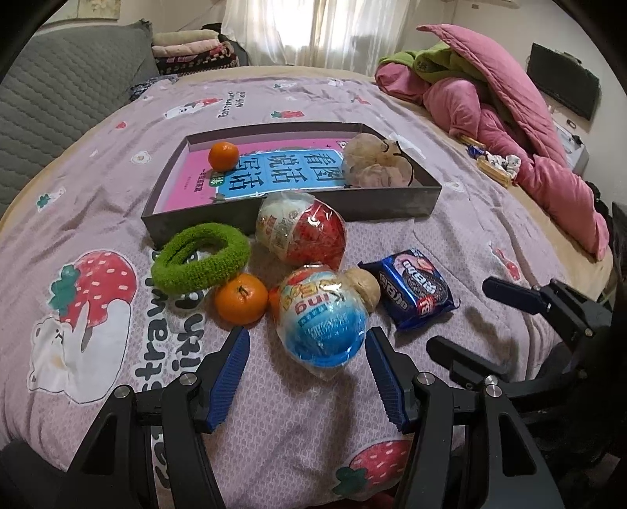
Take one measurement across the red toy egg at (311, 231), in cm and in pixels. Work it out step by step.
True span ≈ 6.7 cm
Edge pixels: (256, 220), (346, 238)
Span in the image = √((346 - 256)² + (238 - 220)²) = 92 px
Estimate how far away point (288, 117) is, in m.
0.45
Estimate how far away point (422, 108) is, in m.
0.73
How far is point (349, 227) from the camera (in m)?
0.22
